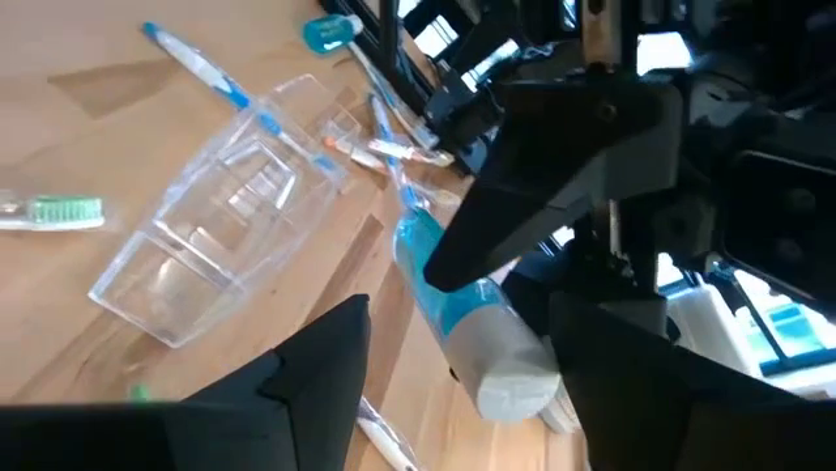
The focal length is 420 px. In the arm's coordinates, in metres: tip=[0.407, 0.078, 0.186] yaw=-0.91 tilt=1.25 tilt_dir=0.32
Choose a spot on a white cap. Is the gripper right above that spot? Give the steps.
White cap: pixel (503, 365)
Where the gripper would land: (467, 307)
Offset right in the image ≈ 0.003 m
Offset up in the image ≈ -0.017 m
Image right, in the arm's axes = (cos(yaw), sin(yaw)) = (cos(-0.91), sin(-0.91)) = (0.614, -0.790)
Image up, in the arm's axes = (-sin(yaw), cos(yaw)) = (0.790, 0.614)
Move = offset right * image right + offset up * image up = 0.003 * (0.614, -0.790) + (-0.017) * (0.790, 0.614) = (-0.012, -0.013) m
Goal = tip + move = (0.407, 0.078) + (-0.012, -0.013) = (0.395, 0.065) m
Distance to move = sqrt((-0.012)^2 + (-0.013)^2) = 0.018 m
Lined up (within 0.02 m)? 0.018 < 0.02, so yes
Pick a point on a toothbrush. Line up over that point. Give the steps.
Toothbrush: pixel (47, 213)
Where the gripper would land: (467, 307)
Offset right in the image ≈ -0.104 m
Offset up in the image ≈ 0.090 m
Image right, in the arm's axes = (cos(yaw), sin(yaw)) = (cos(-0.91), sin(-0.91)) = (0.614, -0.790)
Image up, in the arm's axes = (-sin(yaw), cos(yaw)) = (0.790, 0.614)
Move = offset right * image right + offset up * image up = -0.104 * (0.614, -0.790) + 0.090 * (0.790, 0.614) = (0.007, 0.137) m
Goal = tip + move = (0.407, 0.078) + (0.007, 0.137) = (0.414, 0.215) m
Distance to move = sqrt(0.007^2 + 0.137^2) = 0.137 m
Lined up to begin with (within 0.02 m)? 0.137 >= 0.02, so no
